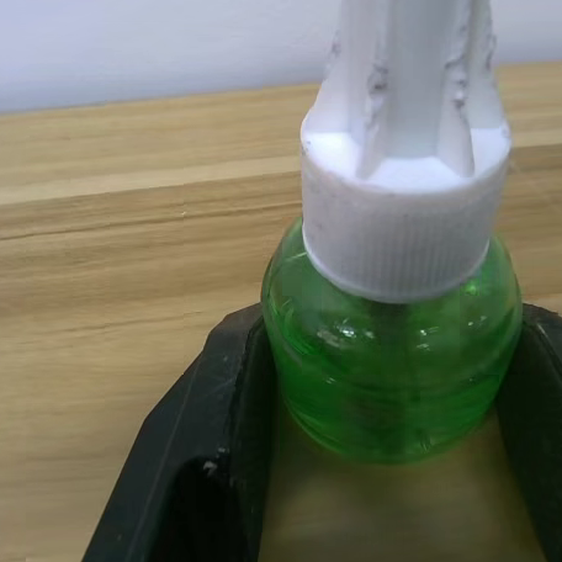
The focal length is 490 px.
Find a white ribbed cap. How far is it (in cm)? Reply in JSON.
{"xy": [406, 137], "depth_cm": 5.3}
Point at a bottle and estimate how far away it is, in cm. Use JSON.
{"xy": [392, 303], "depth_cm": 6.2}
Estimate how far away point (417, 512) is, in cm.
8.4
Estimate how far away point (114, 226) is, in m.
0.13
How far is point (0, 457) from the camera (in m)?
0.09
